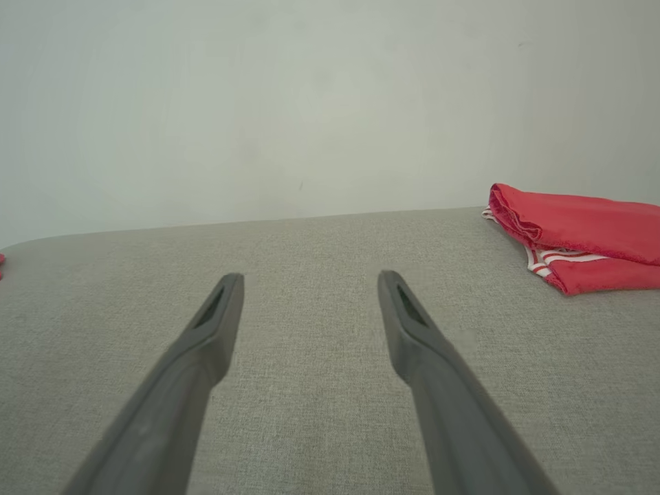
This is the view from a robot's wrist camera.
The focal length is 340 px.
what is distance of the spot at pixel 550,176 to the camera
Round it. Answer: The camera is 61 centimetres from the spot at pixel 550,176.
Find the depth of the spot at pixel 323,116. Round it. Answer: 60 centimetres from the camera.
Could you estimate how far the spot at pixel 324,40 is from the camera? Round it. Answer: 54 centimetres.
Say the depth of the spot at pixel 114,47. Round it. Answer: About 58 centimetres from the camera.
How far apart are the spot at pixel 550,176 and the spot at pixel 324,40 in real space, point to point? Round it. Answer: Roughly 46 centimetres in a straight line.
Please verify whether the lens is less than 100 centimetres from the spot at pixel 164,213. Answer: Yes
